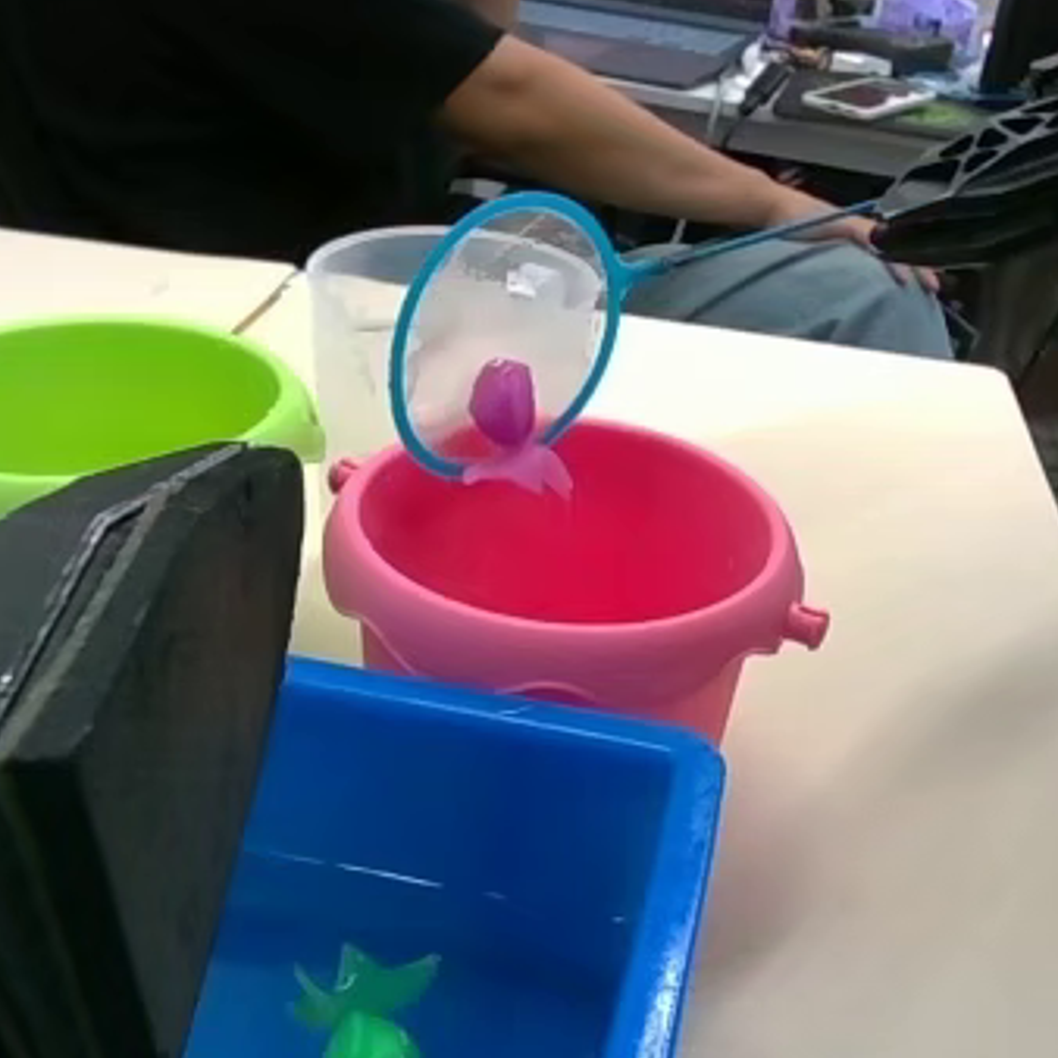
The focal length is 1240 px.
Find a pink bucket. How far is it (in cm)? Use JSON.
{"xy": [690, 543], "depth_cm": 34.1}
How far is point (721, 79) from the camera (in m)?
1.21
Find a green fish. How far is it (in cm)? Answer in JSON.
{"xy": [370, 1053], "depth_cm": 24.3}
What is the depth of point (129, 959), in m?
0.06
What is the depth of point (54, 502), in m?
0.07
